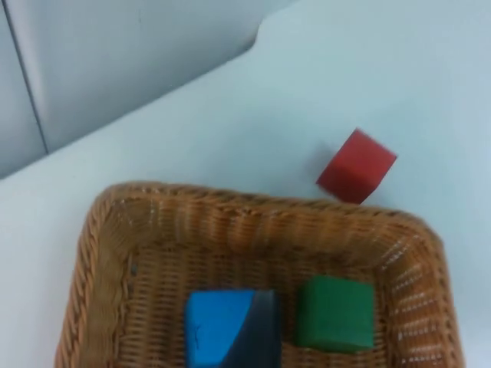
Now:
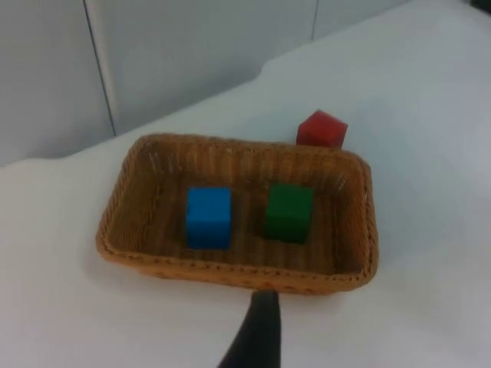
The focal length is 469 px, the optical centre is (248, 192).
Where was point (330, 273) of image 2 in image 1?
out of view
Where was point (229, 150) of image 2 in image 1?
[244, 212]
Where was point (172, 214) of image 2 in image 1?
[154, 308]
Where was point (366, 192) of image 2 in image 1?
[443, 289]
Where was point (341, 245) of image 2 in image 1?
[398, 353]
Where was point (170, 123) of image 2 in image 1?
[133, 131]
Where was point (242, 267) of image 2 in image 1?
out of view
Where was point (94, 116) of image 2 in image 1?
[11, 126]
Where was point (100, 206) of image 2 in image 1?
[36, 294]
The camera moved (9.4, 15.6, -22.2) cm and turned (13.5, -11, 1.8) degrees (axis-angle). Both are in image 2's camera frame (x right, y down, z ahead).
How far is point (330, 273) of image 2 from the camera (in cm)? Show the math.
Same point in image 1: out of view, so can't triangulate
Depth by eye: about 53.4 cm
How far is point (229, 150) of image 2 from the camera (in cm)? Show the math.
Same point in image 1: (244, 212)
Lens distortion: small
With the camera's turn undone = (244, 212) rotated by (-13.5, 11, -1.8) degrees = (340, 326)
Parallax in y = 326 - 150 = 176 px
Pixels from centre = 326 - 192 = 134 px
Depth = (focal length * move down - pixels from centre * move ahead) / parallax = (469 * 15.6 - 134 * (-22.2)) / 176 = (7316.4 - (-2974.8)) / 176 = 10291.2 / 176 = 58.5 cm
